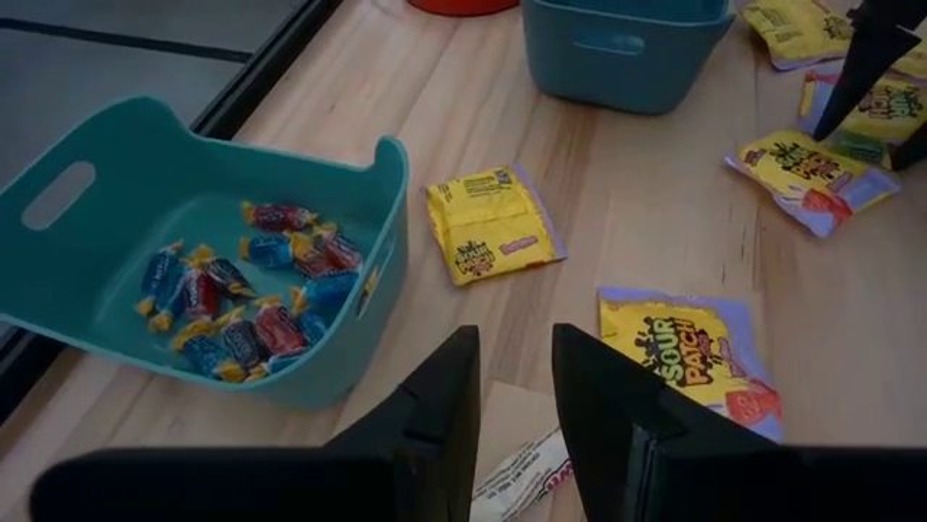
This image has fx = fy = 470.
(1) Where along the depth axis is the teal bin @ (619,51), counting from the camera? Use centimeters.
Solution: 30.6 cm.
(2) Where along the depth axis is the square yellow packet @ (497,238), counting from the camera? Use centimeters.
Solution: 28.8 cm.
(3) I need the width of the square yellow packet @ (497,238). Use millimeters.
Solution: 74 mm.
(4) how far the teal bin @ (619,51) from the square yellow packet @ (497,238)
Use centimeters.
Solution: 14.9 cm.
